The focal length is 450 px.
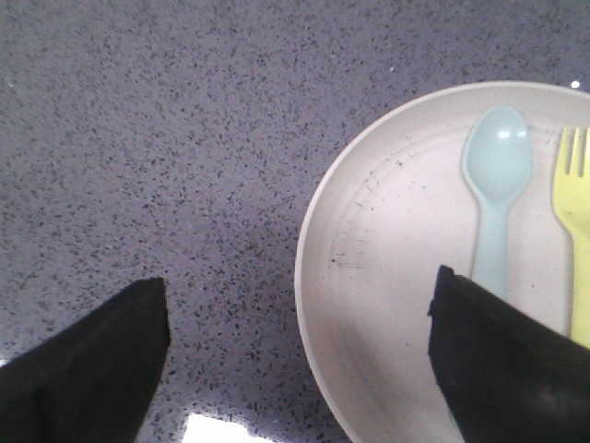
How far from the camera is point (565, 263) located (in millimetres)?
221

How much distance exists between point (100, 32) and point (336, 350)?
258mm

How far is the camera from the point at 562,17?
0.894 ft

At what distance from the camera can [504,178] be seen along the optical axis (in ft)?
0.752

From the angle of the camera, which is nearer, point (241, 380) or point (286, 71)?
point (241, 380)

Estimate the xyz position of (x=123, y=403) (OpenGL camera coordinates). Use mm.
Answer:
(-32, -38, -85)

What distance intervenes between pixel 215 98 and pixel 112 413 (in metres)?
0.223

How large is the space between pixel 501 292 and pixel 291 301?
9.9cm

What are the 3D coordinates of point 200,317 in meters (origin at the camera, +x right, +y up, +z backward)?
(-0.048, -0.059, -0.230)

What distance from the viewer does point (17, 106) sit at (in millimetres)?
295

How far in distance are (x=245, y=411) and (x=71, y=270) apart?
0.121 metres

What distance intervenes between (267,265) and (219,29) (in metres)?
0.163

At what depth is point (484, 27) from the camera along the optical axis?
10.88 inches

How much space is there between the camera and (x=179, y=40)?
0.300 metres

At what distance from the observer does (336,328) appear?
220 mm

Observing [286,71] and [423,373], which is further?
[286,71]

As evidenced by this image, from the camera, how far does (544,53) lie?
0.873ft

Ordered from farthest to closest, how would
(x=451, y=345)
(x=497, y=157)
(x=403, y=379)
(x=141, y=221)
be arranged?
(x=141, y=221) > (x=497, y=157) > (x=403, y=379) > (x=451, y=345)

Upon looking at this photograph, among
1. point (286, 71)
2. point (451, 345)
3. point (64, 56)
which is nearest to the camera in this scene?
point (451, 345)

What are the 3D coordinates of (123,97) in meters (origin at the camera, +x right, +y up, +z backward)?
(-0.108, 0.065, -0.287)

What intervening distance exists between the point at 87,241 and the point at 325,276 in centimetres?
13.5

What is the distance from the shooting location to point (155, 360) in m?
0.099

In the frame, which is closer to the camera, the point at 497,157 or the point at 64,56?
the point at 497,157
